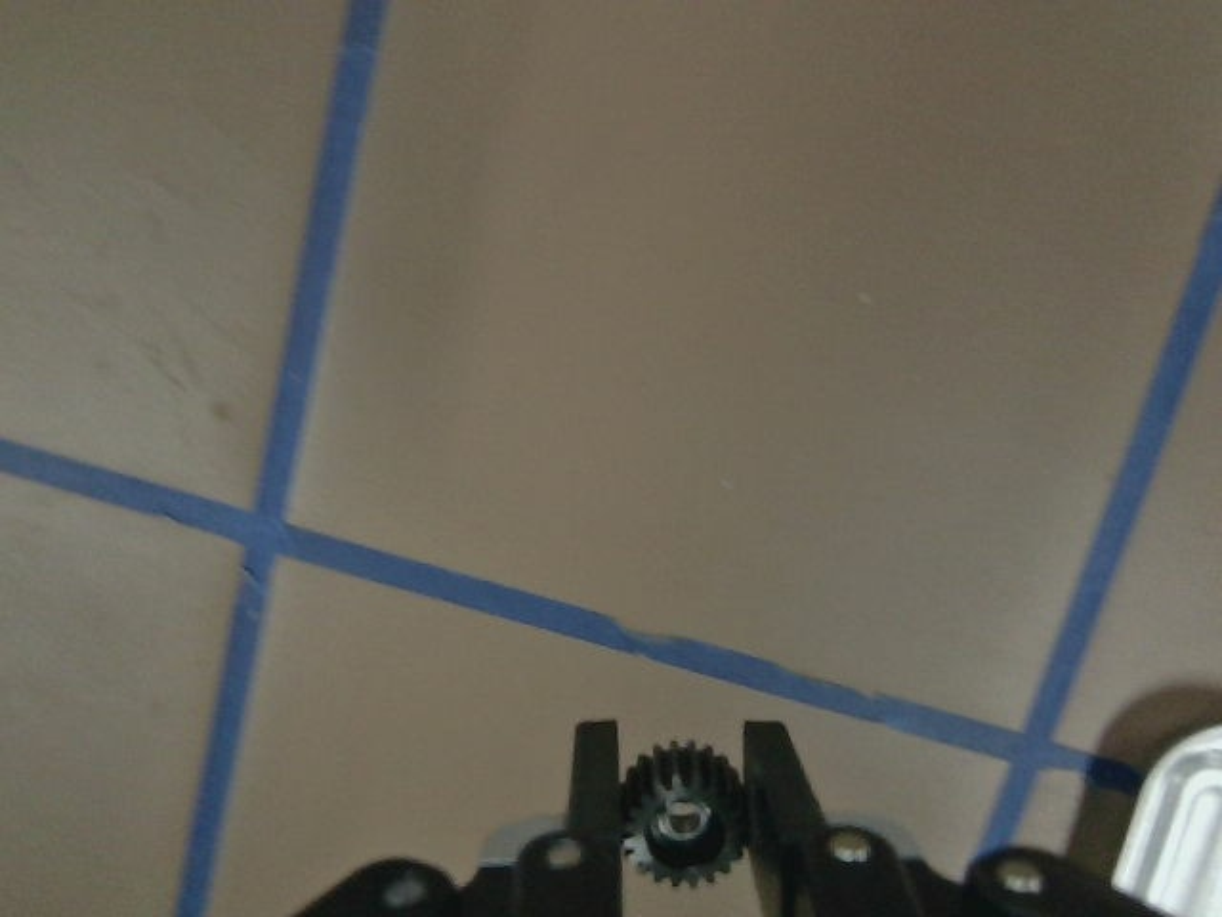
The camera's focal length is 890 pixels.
[request] How far from the camera would you say the bearing gear @ <684, 816> is?
(1) 65 millimetres
(2) 136 millimetres
(3) 286 millimetres
[reply] (2)
[request] How wide should I open the fingers to get around the bearing gear @ <684, 816>?
[reply] 17 millimetres
